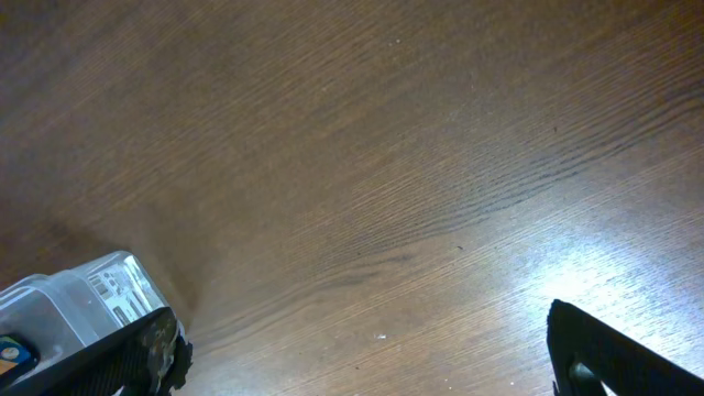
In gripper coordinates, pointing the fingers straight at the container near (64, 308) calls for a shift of 21cm to the left and 12cm down.
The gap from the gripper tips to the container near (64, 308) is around 28cm.
